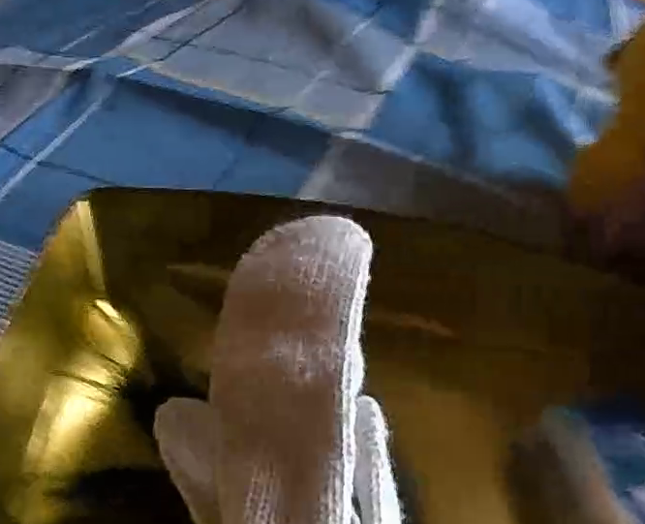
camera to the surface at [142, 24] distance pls 400 mm
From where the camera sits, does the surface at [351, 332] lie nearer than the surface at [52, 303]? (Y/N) Y
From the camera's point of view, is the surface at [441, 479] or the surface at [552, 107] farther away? the surface at [552, 107]
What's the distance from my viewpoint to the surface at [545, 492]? 178 mm
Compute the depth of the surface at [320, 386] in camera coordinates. 102 mm
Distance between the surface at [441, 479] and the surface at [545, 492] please 37 mm
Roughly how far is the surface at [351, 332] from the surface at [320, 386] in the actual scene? 12 mm
